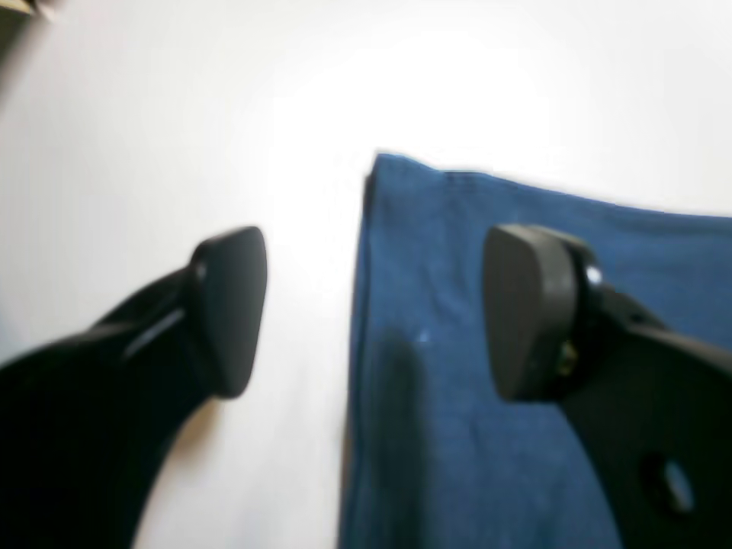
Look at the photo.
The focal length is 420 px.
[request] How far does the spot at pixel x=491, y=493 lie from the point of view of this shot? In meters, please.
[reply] Close to 0.162 meters.
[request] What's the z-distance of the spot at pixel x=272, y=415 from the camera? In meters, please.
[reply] About 0.159 meters from the camera.
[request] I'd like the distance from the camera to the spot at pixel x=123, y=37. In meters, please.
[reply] Roughly 0.190 meters.
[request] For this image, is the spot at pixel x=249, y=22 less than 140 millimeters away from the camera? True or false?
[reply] false
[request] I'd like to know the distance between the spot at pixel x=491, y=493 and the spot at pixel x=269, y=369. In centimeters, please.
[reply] About 10.1 centimeters.
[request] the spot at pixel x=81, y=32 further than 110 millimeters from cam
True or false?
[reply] true
